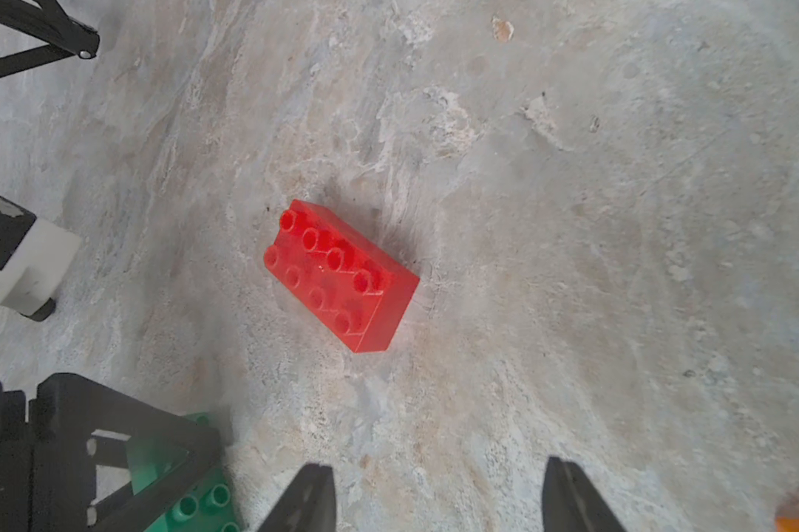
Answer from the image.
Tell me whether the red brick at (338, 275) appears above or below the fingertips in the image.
above
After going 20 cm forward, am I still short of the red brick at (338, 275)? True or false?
false
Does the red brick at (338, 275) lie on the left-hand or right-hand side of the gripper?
left
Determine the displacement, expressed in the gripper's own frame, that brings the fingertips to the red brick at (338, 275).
left: 3.9 cm; down: 2.4 cm; forward: 9.7 cm
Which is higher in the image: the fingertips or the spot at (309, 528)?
the fingertips
